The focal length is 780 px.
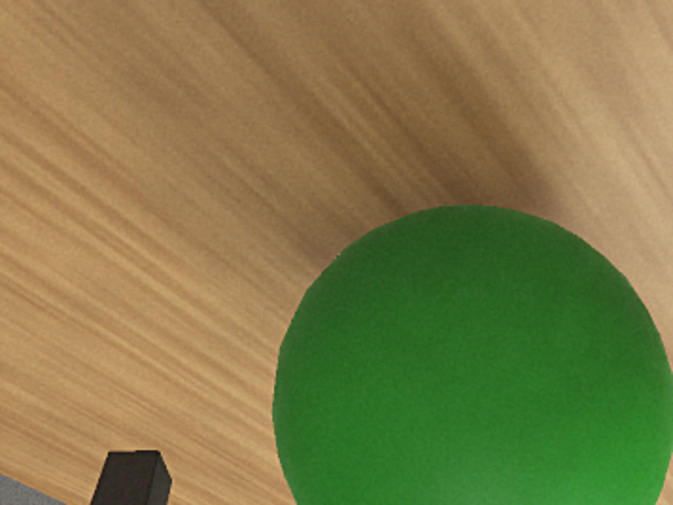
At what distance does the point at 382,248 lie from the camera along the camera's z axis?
0.393 feet

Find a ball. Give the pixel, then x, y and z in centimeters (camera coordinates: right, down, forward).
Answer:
(473, 396), at (1.8, 1.9, 10.1)

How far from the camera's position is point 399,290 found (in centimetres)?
11.1

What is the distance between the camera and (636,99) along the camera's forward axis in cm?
12.7

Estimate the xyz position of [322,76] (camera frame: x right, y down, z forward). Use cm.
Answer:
(-0.2, -2.9, 12.7)

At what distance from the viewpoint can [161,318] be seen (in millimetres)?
176

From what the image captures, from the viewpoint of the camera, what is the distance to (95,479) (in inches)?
9.08

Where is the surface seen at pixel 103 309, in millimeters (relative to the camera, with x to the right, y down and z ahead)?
(-50, 12, 174)

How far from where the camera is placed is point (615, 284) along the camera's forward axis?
0.116 meters

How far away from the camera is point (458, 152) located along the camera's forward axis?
0.137 meters

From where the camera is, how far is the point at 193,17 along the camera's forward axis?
121 millimetres
